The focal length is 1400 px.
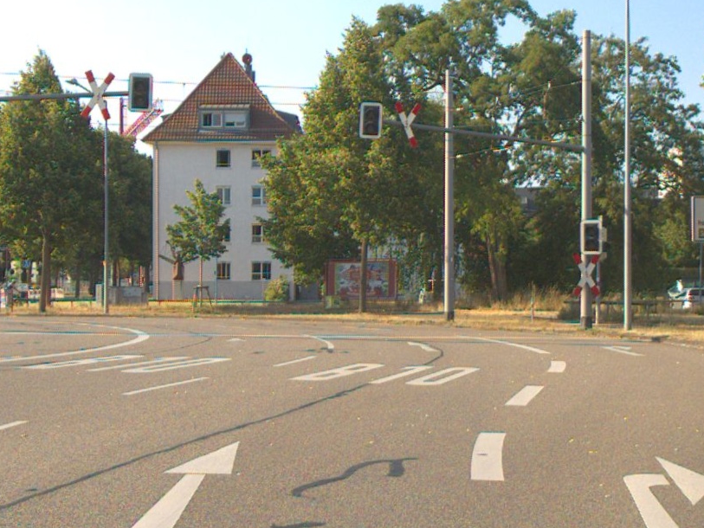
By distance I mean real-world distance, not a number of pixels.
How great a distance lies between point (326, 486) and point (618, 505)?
6.63 ft

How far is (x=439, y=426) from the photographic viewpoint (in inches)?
553

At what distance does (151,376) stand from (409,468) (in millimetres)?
9155

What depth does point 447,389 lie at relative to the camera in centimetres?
1849

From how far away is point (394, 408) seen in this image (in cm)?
1594

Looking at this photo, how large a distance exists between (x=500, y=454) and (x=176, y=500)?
11.6 feet

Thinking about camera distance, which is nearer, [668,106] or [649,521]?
[649,521]

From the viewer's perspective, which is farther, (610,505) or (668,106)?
(668,106)

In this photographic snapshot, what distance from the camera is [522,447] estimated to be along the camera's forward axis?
40.8ft

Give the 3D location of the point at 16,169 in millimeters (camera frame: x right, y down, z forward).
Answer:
(-15837, -4258, 65677)

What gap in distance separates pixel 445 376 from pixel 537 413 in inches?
216

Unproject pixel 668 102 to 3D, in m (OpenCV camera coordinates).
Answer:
(16.34, -7.98, 72.80)

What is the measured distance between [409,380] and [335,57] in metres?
40.2

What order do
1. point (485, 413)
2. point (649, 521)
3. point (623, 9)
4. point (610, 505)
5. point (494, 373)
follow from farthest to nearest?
point (623, 9)
point (494, 373)
point (485, 413)
point (610, 505)
point (649, 521)

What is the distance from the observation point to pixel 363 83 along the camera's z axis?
182 ft

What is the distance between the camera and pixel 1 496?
945cm

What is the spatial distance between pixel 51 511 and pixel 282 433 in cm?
455

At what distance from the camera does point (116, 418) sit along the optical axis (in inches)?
560

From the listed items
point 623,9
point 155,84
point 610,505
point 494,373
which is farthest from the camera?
point 623,9

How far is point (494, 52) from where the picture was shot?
60.7 metres

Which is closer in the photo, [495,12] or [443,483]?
[443,483]

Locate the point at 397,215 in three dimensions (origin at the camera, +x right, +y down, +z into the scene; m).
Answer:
(1.78, -1.78, 54.67)

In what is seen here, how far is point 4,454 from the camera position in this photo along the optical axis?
11.4 metres
